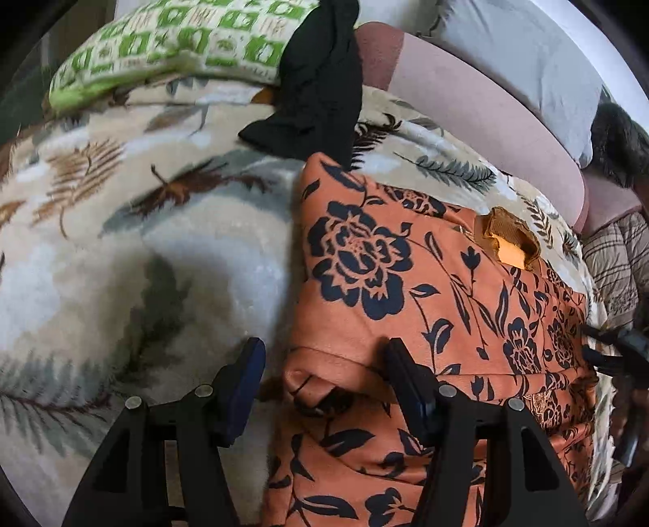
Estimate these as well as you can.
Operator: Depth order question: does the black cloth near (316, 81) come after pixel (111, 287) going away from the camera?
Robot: yes
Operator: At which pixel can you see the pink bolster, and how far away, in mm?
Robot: (479, 110), 331 millimetres
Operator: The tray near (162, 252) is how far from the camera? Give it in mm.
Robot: I can't see the tray here.
